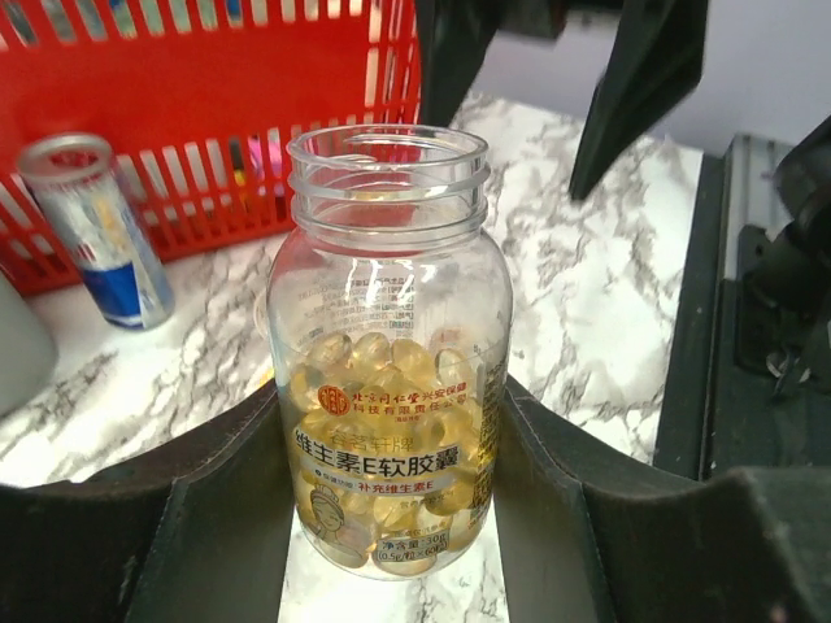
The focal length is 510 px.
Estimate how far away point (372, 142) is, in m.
0.103
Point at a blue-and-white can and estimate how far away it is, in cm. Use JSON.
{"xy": [68, 169], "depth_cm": 29.8}
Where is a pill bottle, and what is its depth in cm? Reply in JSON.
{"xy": [391, 295], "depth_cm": 8.9}
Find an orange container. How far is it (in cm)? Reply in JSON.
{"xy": [198, 90], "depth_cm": 33.5}
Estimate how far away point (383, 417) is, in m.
0.093
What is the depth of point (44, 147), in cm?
30.7
